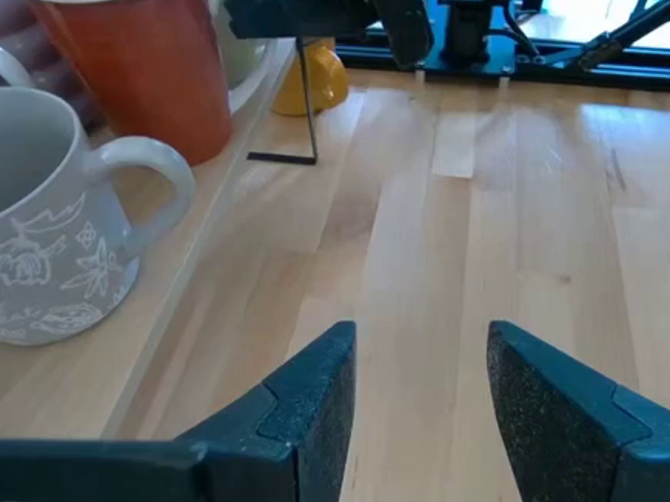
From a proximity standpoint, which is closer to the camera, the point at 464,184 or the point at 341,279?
the point at 341,279

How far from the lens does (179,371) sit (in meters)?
0.426

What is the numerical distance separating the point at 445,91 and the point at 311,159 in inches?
8.17

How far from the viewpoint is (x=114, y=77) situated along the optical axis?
0.890 ft

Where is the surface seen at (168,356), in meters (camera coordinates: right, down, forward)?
(-0.141, 0.090, 0.437)

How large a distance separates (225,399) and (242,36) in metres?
0.271

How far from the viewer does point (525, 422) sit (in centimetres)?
8.2

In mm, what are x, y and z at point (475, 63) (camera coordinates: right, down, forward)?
(181, -241, 628)

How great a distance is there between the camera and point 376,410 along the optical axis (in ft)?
1.278

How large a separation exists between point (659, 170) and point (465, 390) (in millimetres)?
350

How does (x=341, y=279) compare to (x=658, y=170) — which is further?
(x=658, y=170)

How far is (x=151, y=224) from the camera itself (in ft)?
0.875

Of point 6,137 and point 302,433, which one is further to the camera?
point 6,137

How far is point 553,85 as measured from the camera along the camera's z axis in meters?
0.629

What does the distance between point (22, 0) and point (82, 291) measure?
18.1 centimetres

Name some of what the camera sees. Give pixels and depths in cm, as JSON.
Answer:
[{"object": "grey mug", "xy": [2, 216], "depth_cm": 20.5}]

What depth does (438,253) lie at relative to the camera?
0.478 m

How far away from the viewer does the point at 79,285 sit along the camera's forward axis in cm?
25.5
